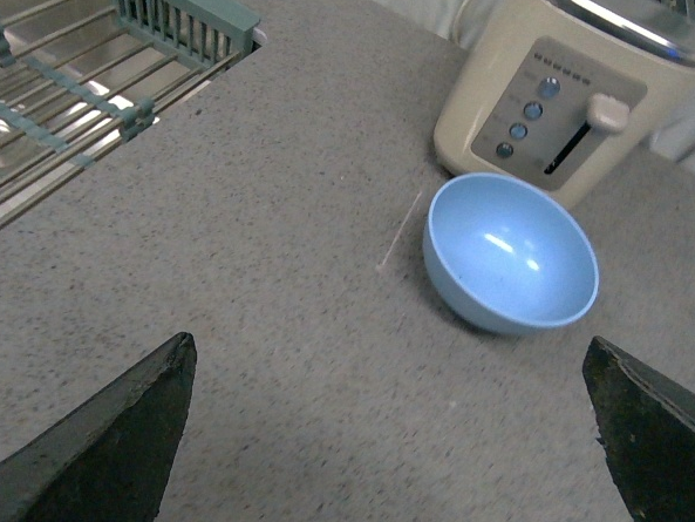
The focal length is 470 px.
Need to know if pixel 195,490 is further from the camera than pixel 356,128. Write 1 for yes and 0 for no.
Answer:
0
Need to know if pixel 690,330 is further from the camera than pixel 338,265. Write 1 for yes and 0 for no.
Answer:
1
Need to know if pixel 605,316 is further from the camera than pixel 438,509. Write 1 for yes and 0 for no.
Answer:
1
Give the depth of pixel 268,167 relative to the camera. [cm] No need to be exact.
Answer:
40 cm
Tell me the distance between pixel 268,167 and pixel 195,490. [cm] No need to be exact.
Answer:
25 cm
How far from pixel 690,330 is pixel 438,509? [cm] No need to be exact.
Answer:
30 cm
